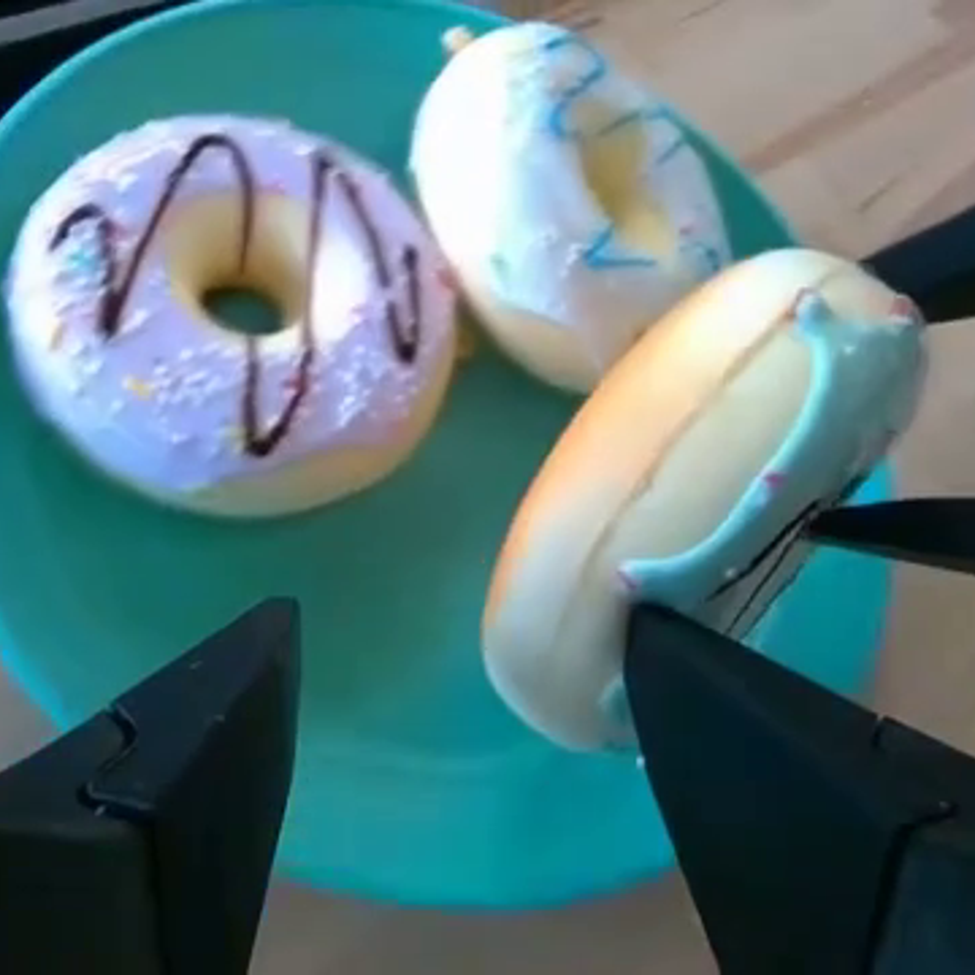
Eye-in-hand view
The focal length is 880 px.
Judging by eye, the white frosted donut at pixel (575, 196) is 16.6 centimetres from the camera.
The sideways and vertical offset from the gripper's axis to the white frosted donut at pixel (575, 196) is 2.2 centimetres right and 5.2 centimetres up.
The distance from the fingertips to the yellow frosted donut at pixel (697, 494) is 3.2 centimetres.
